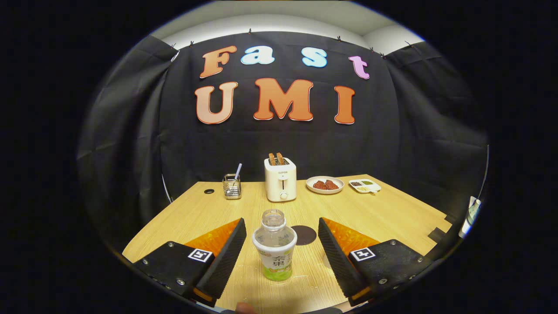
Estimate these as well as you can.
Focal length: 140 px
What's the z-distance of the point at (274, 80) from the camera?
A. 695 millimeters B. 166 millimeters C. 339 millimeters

A

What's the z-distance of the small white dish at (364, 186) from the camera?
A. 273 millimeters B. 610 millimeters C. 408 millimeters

B

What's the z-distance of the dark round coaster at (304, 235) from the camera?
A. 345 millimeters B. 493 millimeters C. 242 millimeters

A

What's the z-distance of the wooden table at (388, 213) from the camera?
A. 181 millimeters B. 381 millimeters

B

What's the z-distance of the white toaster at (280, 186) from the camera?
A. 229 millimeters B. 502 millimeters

B

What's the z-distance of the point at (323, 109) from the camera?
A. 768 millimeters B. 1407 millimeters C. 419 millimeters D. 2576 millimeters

A

